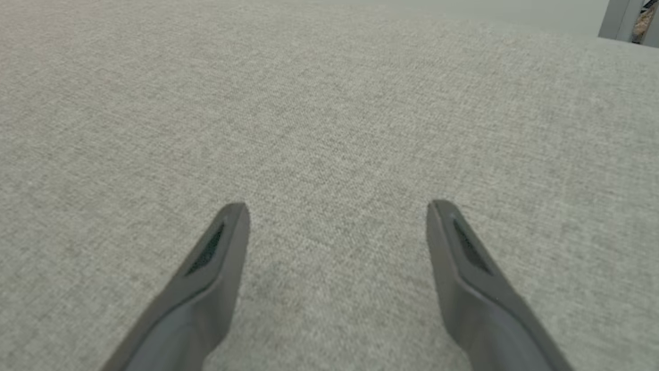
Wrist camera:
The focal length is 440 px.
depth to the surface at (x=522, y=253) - 117 millimeters
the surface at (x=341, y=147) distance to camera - 155 millimeters
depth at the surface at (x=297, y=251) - 121 millimeters
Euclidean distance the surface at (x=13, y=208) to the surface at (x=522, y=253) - 155 millimeters
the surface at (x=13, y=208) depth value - 141 millimeters
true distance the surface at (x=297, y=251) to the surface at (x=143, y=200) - 55 millimeters
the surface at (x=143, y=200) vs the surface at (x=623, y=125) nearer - the surface at (x=143, y=200)
